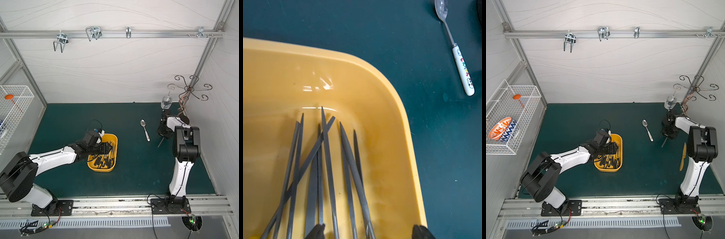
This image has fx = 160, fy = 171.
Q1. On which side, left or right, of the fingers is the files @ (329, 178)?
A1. left

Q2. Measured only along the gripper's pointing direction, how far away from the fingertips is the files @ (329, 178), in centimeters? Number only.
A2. 6.0

